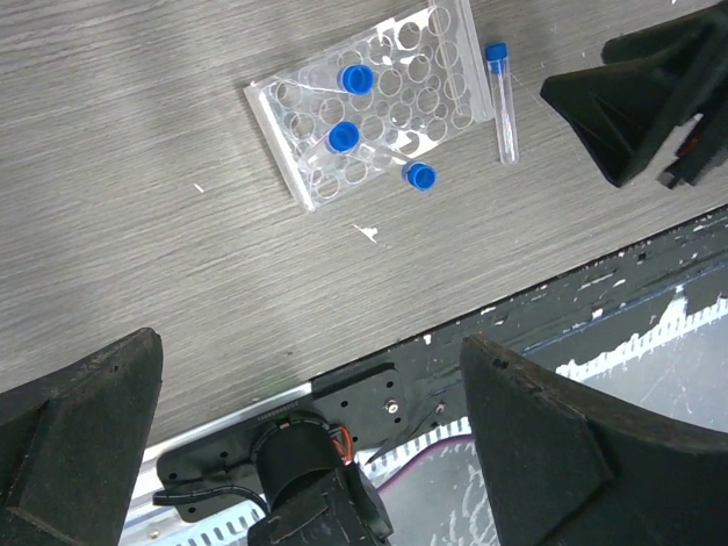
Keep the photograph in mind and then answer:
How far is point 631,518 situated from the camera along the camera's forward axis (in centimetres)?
7.2

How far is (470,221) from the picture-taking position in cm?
39.0

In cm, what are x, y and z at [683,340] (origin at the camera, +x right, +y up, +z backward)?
(33.1, -7.1, -55.2)

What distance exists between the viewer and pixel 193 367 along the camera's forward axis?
0.345m

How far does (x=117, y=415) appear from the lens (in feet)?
0.364

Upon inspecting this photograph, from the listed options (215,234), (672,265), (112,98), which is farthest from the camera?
(672,265)

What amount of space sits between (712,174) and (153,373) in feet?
1.672

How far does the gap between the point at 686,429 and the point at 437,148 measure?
29.4 cm

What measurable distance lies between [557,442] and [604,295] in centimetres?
42.9

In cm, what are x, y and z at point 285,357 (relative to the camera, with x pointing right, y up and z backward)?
(-6.0, -6.3, -37.1)

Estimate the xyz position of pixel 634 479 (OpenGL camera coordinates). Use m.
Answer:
(0.036, -0.028, -0.071)

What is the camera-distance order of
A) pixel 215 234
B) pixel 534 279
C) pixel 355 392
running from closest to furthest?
pixel 215 234 → pixel 355 392 → pixel 534 279

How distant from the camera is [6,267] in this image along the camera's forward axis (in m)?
0.273

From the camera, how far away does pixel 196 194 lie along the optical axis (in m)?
0.301

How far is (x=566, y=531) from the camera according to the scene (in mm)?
89

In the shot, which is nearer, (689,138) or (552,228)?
(689,138)

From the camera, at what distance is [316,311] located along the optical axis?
367 millimetres

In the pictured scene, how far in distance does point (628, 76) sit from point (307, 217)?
194 mm

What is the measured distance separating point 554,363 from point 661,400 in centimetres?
18.4

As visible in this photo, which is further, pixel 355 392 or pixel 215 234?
pixel 355 392

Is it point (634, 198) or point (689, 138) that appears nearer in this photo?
point (689, 138)

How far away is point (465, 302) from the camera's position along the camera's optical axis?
41.9 centimetres

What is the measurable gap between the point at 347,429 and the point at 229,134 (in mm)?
251
